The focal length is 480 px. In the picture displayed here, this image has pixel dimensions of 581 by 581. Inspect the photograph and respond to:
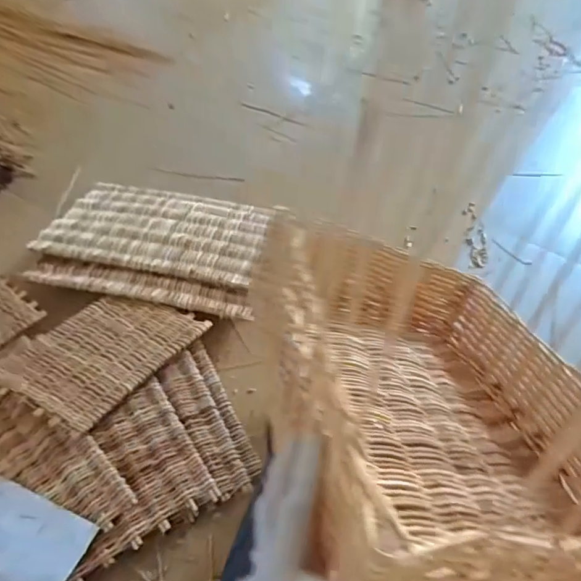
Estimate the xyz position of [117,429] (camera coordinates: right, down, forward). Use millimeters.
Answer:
(-320, 272, 959)

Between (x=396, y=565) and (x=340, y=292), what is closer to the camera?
(x=396, y=565)

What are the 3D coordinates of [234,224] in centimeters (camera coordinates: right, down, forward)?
(-12.3, -14.9, 130.0)

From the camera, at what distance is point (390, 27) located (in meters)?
1.740

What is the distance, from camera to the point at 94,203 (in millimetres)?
1384

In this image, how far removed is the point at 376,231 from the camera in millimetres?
1755

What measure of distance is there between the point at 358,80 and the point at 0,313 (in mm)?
1232

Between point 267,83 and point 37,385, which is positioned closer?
point 37,385

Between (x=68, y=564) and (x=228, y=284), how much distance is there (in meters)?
0.624

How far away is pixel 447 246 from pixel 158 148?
90.6 centimetres

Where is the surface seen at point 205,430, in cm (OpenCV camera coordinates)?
(-16.0, 27.7, 95.2)

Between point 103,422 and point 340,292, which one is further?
point 103,422

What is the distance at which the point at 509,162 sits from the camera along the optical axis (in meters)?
1.581

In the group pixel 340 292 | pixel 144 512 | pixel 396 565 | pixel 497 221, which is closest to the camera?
pixel 396 565

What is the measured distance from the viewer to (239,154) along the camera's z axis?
161.4 centimetres

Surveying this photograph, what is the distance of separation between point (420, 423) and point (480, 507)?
13.6 centimetres

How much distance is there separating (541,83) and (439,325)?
1.213 meters

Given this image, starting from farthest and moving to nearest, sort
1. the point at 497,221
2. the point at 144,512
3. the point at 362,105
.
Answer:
the point at 362,105 → the point at 497,221 → the point at 144,512

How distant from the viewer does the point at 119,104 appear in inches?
66.95

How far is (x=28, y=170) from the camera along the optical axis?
154.3cm

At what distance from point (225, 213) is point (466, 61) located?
0.992 m

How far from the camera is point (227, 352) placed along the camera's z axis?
1111mm

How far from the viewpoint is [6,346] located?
110.9 cm
